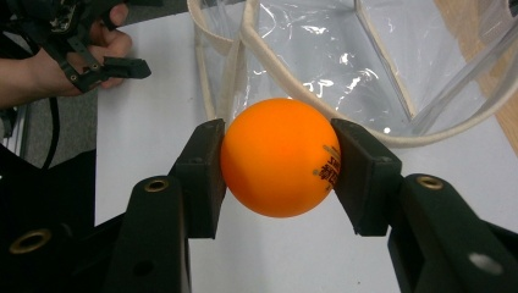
For the bag @ (402, 65) to come late in a sideways sweep across the picture, which side should the sweep start on, right or left?
Answer: Left
Which way should the gripper drift, right or left, to bump into the bag @ (402, 65)?
Answer: Right
